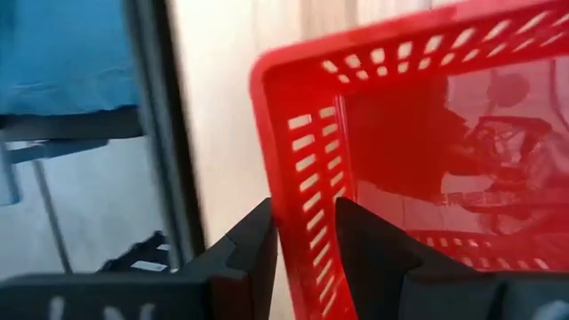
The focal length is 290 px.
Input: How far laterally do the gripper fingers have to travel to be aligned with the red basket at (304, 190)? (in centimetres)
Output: 0.4 to the left
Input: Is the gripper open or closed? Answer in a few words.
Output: Open, around the container's edge
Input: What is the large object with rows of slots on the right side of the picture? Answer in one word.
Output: Basket
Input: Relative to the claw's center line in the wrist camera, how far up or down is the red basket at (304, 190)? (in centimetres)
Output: 1.1 up
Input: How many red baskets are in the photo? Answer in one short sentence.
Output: There is one red basket.
